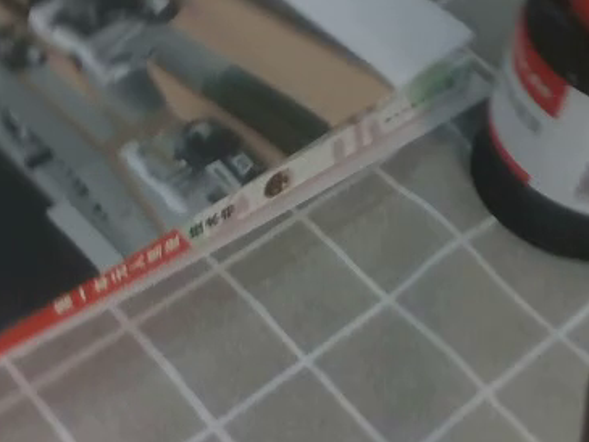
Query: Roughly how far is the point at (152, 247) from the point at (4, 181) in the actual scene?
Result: 58 millimeters
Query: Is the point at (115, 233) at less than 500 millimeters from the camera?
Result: yes
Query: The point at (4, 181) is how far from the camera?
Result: 338 millimeters
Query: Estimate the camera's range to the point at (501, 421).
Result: 316 millimeters
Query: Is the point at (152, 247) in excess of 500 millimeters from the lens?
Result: no
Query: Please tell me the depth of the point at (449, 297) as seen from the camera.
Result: 344 millimeters
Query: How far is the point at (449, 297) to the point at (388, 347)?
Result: 31 millimeters
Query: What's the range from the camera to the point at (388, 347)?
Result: 331 millimeters
